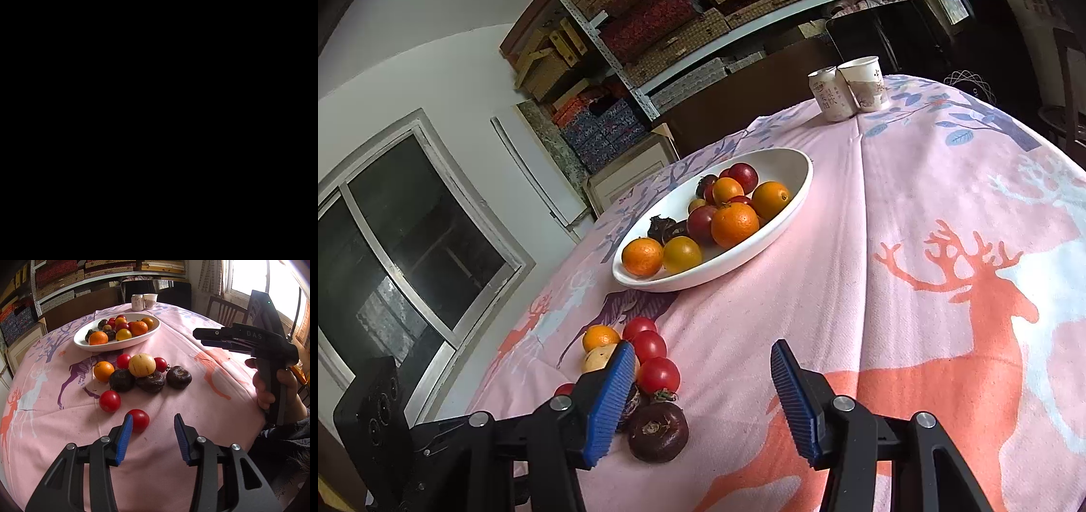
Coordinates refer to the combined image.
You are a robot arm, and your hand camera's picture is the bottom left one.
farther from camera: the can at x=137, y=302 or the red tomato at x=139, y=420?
the can
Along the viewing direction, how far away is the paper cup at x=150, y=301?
roughly 48.5 centimetres
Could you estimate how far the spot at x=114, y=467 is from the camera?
roughly 10.9 centimetres
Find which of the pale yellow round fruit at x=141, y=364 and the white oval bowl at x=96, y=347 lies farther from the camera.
the white oval bowl
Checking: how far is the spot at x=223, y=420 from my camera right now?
roughly 14.2 centimetres
